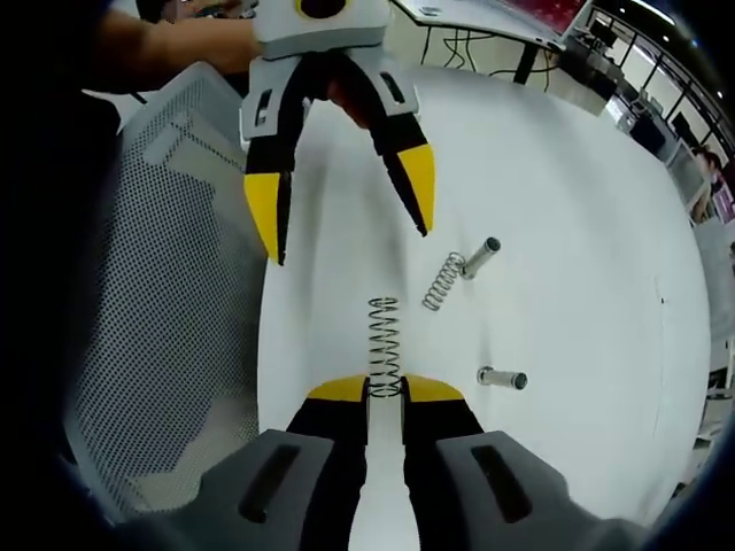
[INFO] depth of the surface at (214, 450): 134 mm
[INFO] measured depth of the surface at (385, 75): 108 mm
[INFO] the surface at (270, 357) distance from lens: 183 mm
[INFO] the surface at (296, 288) to the surface at (443, 330) dist: 128 mm
[INFO] camera range to the surface at (443, 330): 188 mm
[INFO] the surface at (322, 258) range from camera: 211 mm
[INFO] the surface at (296, 288) depth: 203 mm
